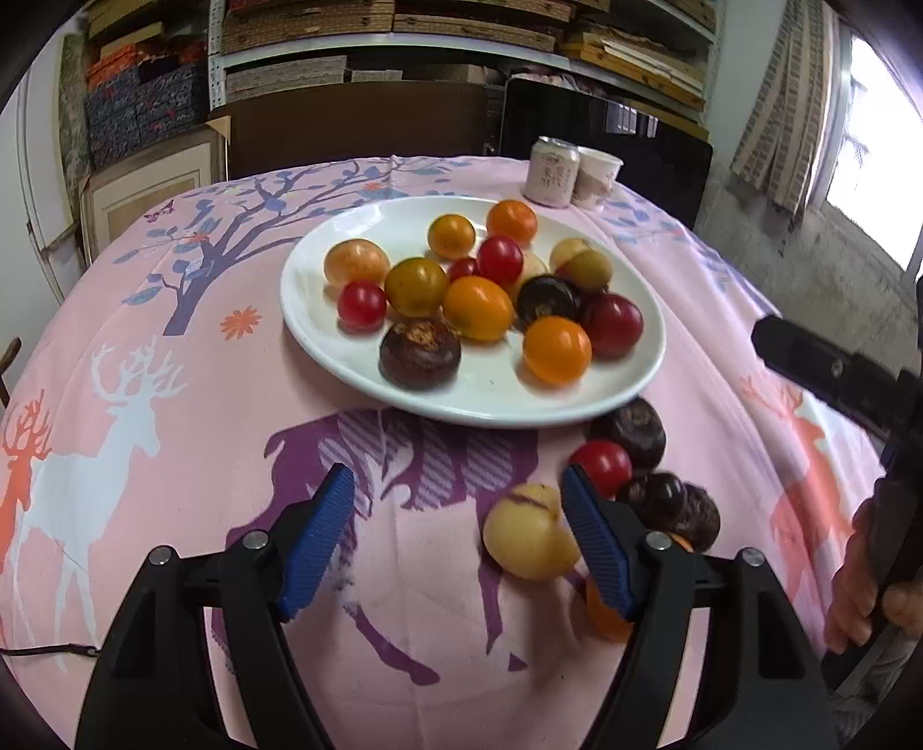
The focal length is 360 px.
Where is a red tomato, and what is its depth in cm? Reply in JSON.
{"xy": [498, 256], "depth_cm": 20.1}
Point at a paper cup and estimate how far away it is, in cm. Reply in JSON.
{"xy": [597, 173], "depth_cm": 39.6}
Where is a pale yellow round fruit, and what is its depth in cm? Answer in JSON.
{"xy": [526, 537], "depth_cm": 11.7}
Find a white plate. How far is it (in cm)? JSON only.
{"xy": [488, 394], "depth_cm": 18.4}
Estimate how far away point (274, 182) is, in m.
0.41
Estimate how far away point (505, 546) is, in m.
0.12
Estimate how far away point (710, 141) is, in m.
1.00
